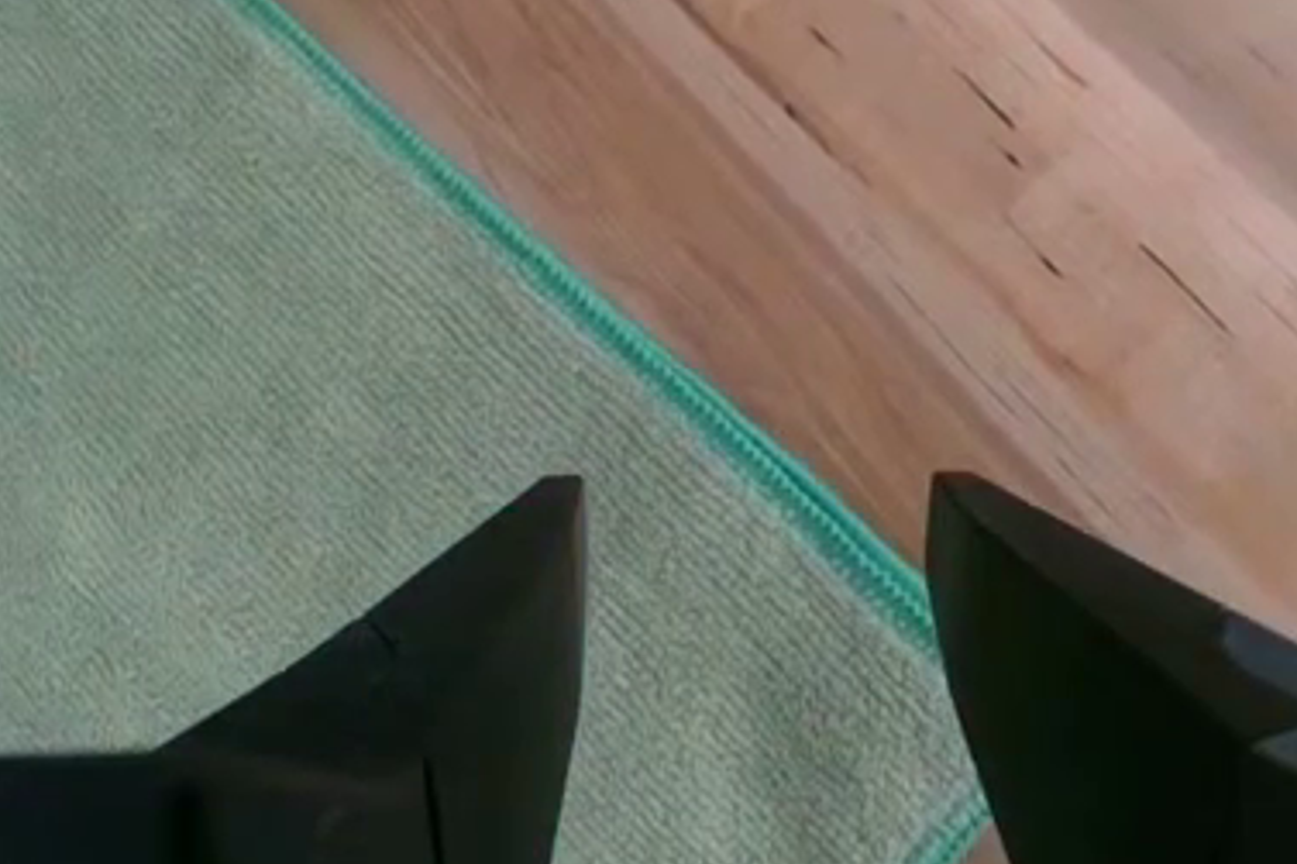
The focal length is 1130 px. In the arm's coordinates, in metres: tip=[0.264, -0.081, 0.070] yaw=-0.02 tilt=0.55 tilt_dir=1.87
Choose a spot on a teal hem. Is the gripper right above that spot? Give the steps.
Teal hem: pixel (885, 580)
Spot straight below the gripper: (821, 523)
Gap right in the picture ≈ 0.011 m
Gap up in the picture ≈ -0.009 m
Picture right, in the arm's axes = (cos(yaw), sin(yaw)) = (cos(-0.02), sin(-0.02)) = (1.000, -0.020)
Picture up, in the arm's axes = (-sin(yaw), cos(yaw)) = (0.020, 1.000)
Move = gap right × picture right + gap up × picture up = 0.011 × (1.000, -0.020) + (-0.009) × (0.020, 1.000) = (0.011, -0.009) m
New position = tip + move = (0.264, -0.081) + (0.011, -0.009) = (0.275, -0.090) m
Distance to move = √(0.011² + (-0.009)²) = 0.014 m
Lined up (within 0.02 m)? 0.014 < 0.02, so yes
